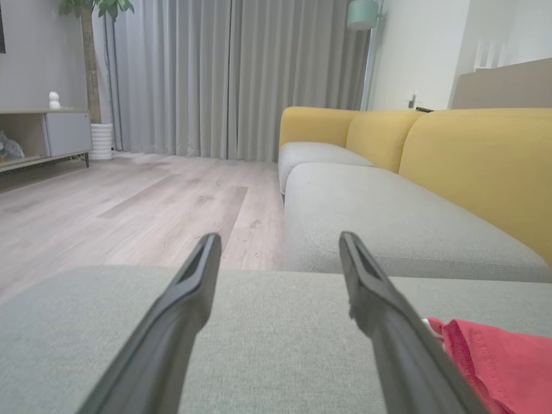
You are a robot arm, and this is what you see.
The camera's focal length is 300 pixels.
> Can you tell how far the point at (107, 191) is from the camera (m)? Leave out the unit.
2.012
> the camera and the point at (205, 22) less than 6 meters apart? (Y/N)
Y
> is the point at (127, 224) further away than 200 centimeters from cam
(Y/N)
N
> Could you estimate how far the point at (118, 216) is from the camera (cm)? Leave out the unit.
158.8
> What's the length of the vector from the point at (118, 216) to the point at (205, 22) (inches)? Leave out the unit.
106.0
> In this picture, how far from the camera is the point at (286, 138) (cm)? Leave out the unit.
287.4
